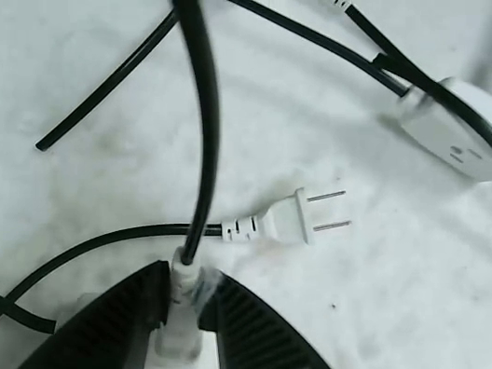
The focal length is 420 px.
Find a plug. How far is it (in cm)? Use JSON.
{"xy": [286, 223], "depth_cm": 18.0}
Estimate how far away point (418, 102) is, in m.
0.179
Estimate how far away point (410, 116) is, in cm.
18.7
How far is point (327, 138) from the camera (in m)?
0.205
